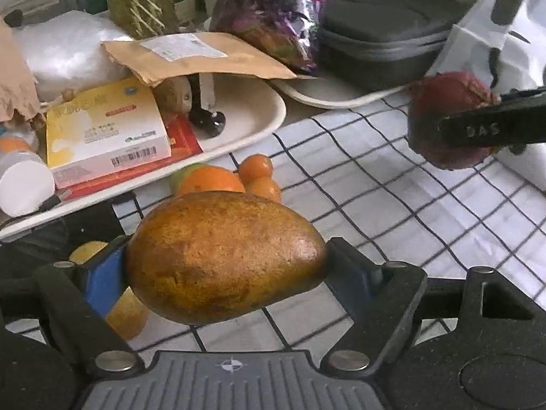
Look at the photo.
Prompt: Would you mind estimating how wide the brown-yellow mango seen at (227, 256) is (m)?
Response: I'd say 0.045 meters.

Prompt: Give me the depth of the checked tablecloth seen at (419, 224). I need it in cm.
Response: It's 28.0 centimeters away.

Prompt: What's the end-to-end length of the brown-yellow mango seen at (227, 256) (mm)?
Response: My estimate is 69 millimeters.

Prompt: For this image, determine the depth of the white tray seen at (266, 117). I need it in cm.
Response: Maybe 38.3 centimeters.

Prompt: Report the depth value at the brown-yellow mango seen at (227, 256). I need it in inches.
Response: Roughly 4.8 inches.

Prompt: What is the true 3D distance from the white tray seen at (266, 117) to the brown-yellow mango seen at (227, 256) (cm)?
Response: ~27.2 centimeters

